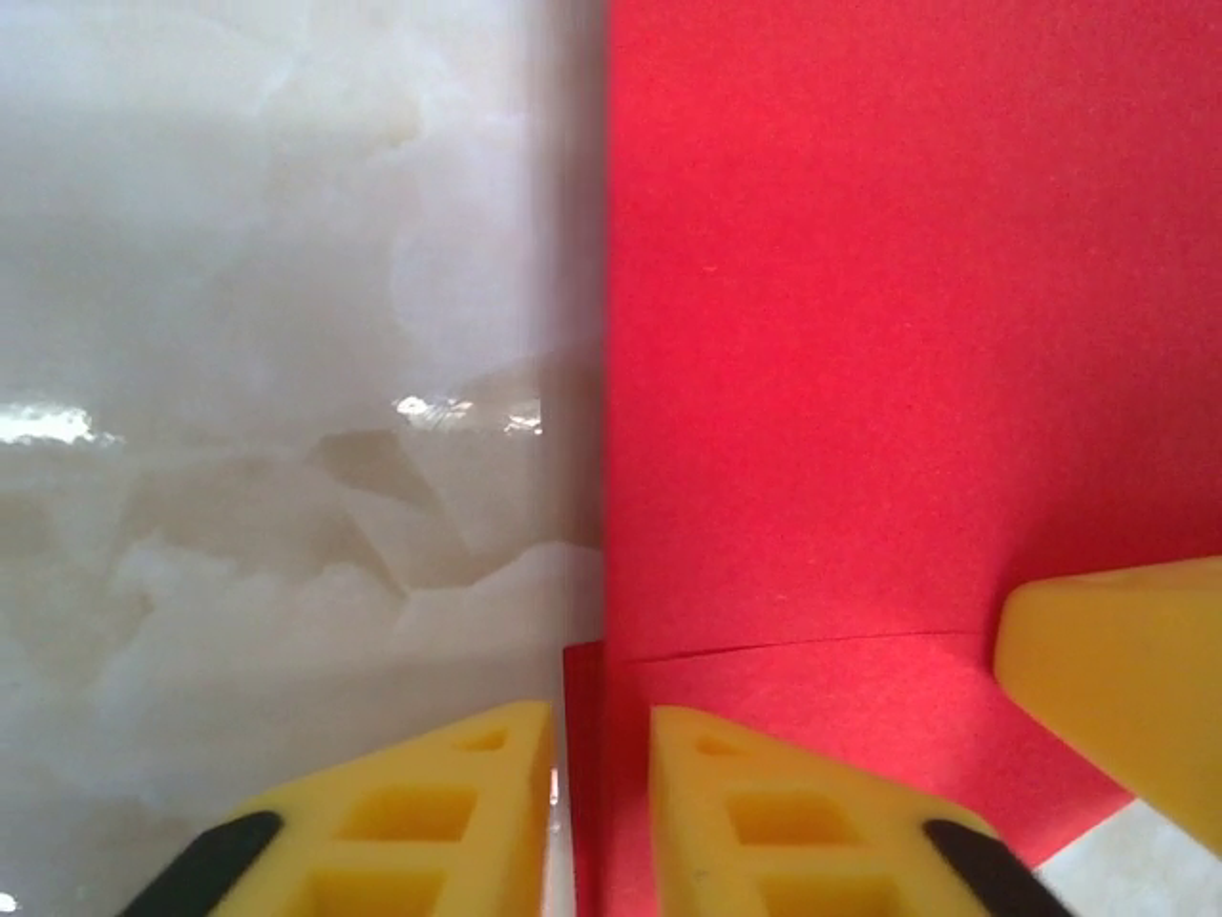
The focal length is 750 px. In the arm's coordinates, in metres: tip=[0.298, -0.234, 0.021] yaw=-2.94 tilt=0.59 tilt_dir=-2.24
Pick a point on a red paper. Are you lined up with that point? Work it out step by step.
Red paper: at (913, 333)
Spot straight below the gripper: (584, 721)
Offset right in the picture ≈ 0.045 m
Offset up in the picture ≈ 0.052 m
Picture right, in the arm's axes = (cos(yaw), sin(yaw)) = (cos(-2.94), sin(-2.94)) = (-0.980, -0.200)
Picture up, in the arm's axes = (-sin(yaw), cos(yaw)) = (0.200, -0.980)
Move = offset right · picture right + offset up · picture up = 0.045 · (-0.980, -0.200) + 0.052 · (0.200, -0.980) = (-0.034, -0.060) m
Target = tip + move = (0.298, -0.234) + (-0.034, -0.060) = (0.264, -0.294) m
Length of the move = √((-0.034)² + (-0.060)²) = 0.069 m
Lined up (within 0.02 m)? 0.069 ≥ 0.02, so no
